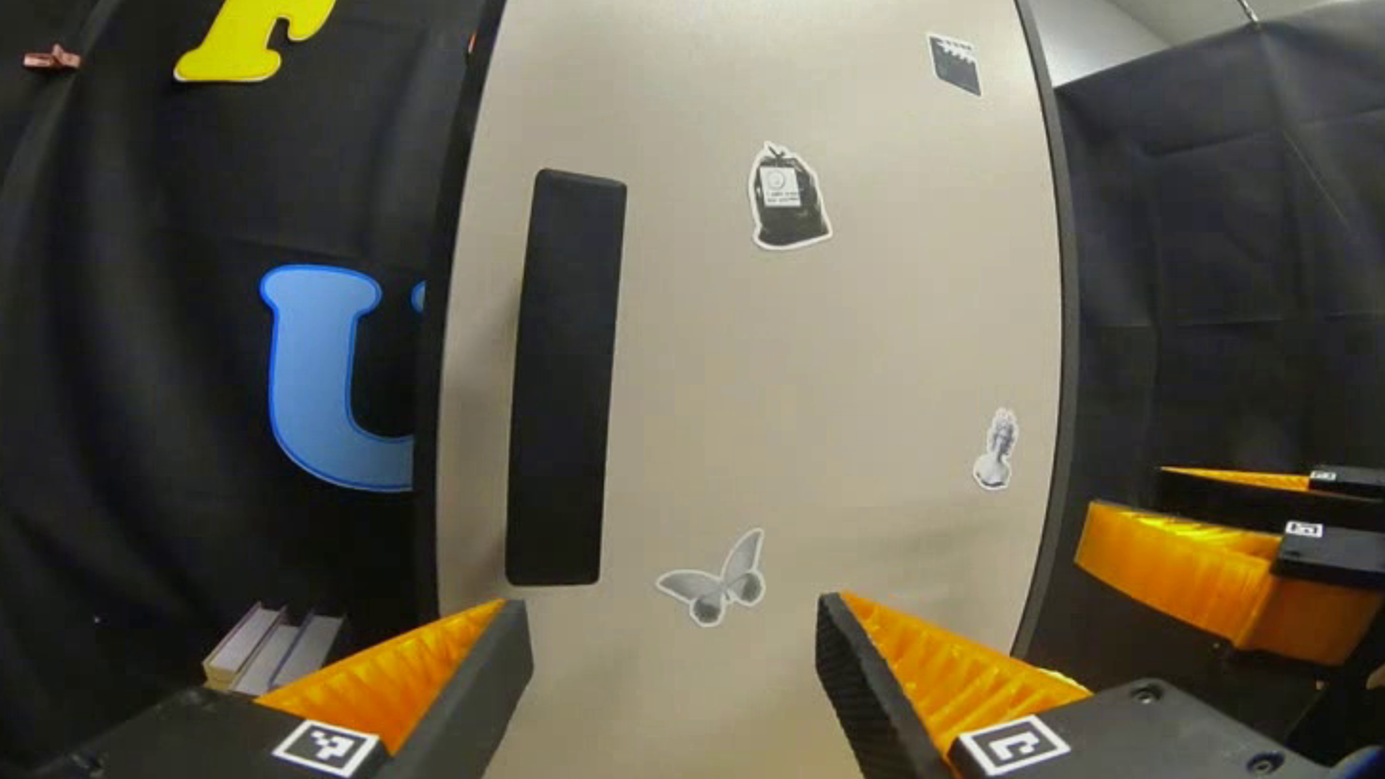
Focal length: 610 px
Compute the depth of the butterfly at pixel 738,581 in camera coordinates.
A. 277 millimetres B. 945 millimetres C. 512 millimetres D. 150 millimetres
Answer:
A. 277 millimetres
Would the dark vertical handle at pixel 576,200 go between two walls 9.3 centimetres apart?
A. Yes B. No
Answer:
A. Yes
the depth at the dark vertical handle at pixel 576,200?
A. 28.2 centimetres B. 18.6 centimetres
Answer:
A. 28.2 centimetres
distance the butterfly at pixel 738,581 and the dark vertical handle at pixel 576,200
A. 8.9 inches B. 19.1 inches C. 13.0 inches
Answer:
A. 8.9 inches
